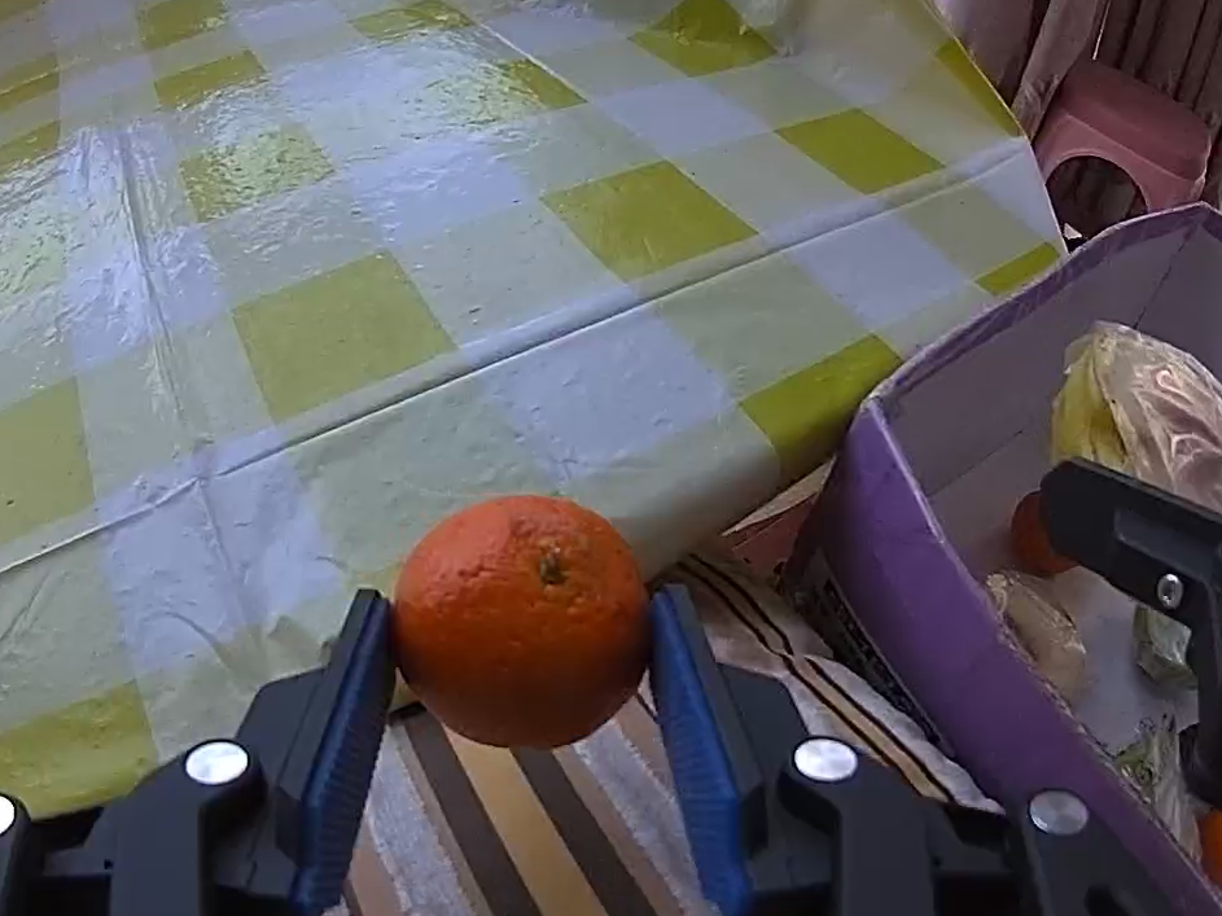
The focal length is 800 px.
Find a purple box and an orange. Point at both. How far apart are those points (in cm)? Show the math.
Purple box: pixel (906, 531), depth ≈ 18.6 cm
Orange: pixel (517, 606), depth ≈ 10.8 cm
Offset across the image ≈ 9.8 cm
Depth offset = 18.6 − 10.8 = 7.8 cm
Total distance = √(offset across the image² + depth offset²) = √(9.8² + 7.8²) = 12.5 cm
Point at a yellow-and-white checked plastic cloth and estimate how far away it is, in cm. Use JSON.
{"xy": [207, 185], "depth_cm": 29.5}
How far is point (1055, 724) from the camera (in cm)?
14.2
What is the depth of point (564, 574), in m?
0.112
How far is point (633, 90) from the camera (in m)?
0.335
